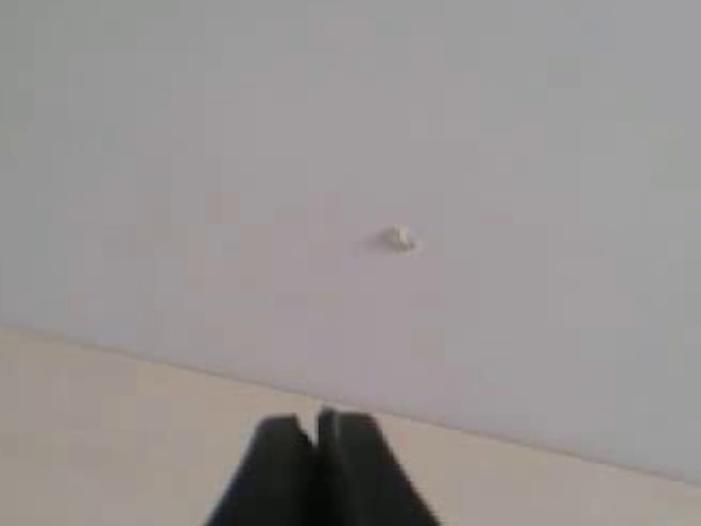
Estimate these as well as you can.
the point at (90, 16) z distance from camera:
0.60 metres
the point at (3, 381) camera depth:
0.62 metres
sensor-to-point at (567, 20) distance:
0.62 metres
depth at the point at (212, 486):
0.58 metres
